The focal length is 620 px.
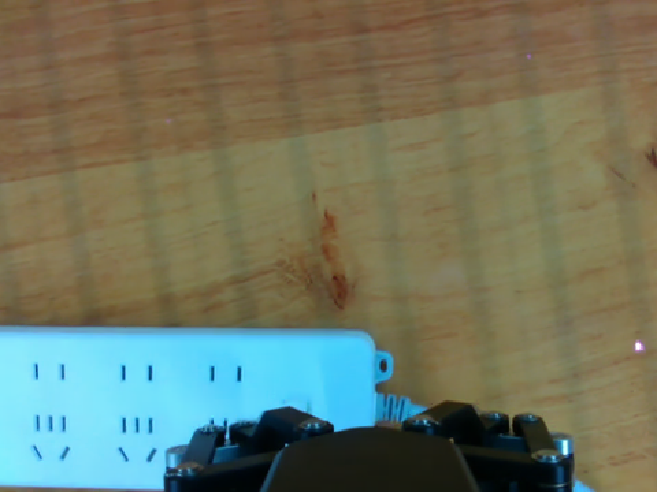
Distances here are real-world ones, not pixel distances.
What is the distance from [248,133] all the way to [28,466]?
0.637 ft

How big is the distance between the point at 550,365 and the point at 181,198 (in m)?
0.209

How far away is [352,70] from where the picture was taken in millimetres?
317

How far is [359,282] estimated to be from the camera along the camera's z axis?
31.8cm

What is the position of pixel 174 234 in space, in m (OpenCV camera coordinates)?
(-0.079, -0.006, 0.327)

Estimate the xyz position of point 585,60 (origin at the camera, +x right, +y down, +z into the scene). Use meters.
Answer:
(0.129, -0.093, 0.305)

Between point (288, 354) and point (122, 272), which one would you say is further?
point (122, 272)

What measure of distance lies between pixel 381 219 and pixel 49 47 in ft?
0.631

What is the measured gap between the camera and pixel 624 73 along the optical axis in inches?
11.94

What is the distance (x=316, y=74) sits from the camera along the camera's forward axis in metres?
0.318

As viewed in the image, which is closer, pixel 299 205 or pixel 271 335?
pixel 271 335

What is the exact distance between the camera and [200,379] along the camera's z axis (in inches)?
11.73

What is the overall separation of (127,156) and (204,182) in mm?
42

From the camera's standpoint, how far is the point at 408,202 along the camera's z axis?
315mm

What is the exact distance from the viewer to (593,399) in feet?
1.008

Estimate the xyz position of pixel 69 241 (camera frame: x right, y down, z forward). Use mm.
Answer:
(-134, -2, 333)

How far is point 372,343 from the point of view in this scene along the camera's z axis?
0.982ft

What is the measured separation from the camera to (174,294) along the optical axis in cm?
32.8

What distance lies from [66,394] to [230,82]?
17.2cm

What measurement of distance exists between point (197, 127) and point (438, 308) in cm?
15.5
